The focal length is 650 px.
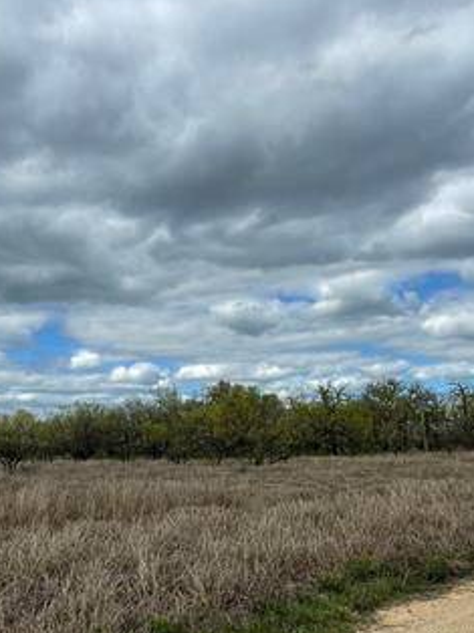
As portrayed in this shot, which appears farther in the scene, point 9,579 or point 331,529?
point 331,529

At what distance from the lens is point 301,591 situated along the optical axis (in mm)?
7092

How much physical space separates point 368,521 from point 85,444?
126 ft

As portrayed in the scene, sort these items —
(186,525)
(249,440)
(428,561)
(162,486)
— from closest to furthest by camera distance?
(428,561) < (186,525) < (162,486) < (249,440)

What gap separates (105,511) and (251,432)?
2098 cm

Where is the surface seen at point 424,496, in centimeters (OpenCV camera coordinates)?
(379, 387, 1327)

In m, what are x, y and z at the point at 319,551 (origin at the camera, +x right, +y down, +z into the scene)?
(1.08, 3.19, 8.30)

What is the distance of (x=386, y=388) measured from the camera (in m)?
53.2

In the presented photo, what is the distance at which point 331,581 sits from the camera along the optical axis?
7.53 metres

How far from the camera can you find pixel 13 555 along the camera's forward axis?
7.22m

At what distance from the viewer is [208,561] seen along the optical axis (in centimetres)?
748

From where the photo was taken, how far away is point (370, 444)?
48549mm

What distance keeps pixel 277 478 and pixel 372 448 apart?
1164 inches

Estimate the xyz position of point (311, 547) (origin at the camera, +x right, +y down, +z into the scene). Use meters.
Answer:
(0.98, 3.15, 8.31)

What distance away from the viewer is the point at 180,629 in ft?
18.9

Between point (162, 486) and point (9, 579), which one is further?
point (162, 486)

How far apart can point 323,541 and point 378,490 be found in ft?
23.0

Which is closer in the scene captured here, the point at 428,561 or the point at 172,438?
the point at 428,561

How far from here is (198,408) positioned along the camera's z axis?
144 ft

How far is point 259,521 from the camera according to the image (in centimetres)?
1031

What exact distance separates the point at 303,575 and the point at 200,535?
6.68 ft

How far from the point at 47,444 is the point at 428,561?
3904 cm

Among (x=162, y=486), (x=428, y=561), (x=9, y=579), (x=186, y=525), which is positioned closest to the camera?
(x=9, y=579)
